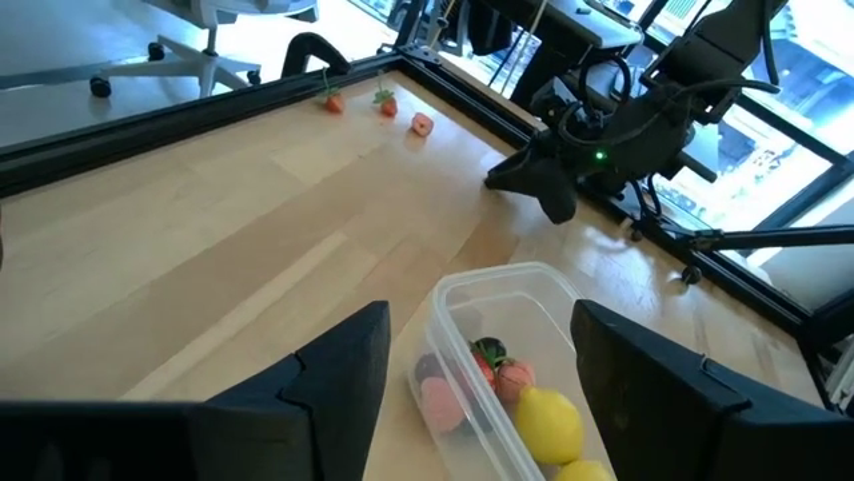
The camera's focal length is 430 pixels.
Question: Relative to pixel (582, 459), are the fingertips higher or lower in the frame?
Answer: Higher

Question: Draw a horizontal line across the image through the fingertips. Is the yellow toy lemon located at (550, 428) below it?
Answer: Yes

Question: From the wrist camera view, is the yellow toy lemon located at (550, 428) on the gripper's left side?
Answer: No

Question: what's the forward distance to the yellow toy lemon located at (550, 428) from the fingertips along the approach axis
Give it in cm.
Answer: 12.5 centimeters

